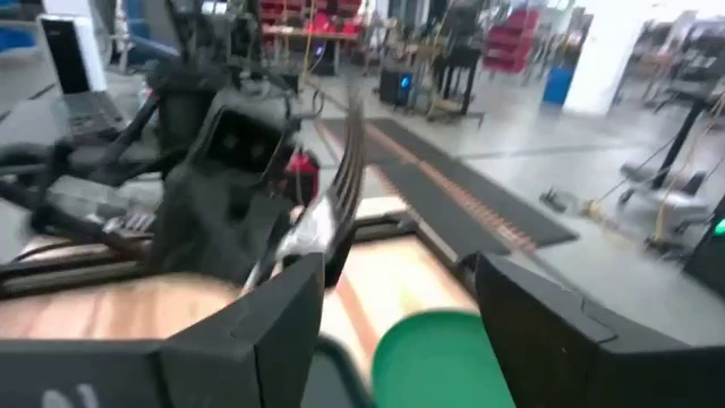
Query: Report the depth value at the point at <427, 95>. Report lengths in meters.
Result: 5.578
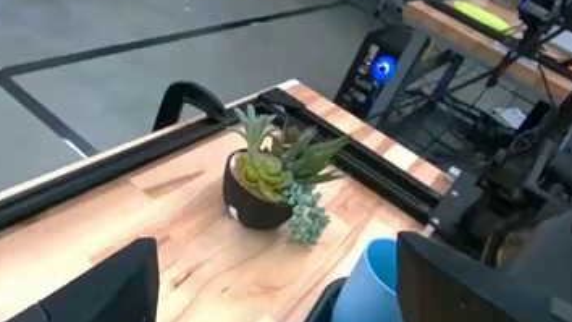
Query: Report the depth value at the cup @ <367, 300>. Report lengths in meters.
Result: 0.478
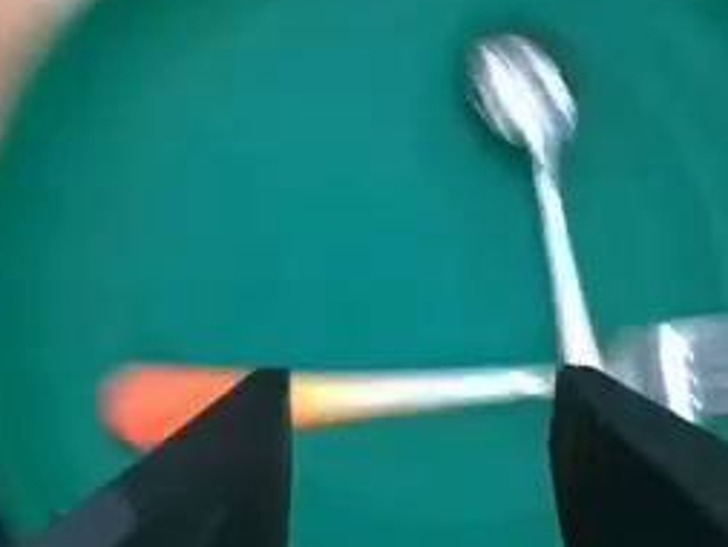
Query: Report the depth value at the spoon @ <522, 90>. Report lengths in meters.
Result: 0.291
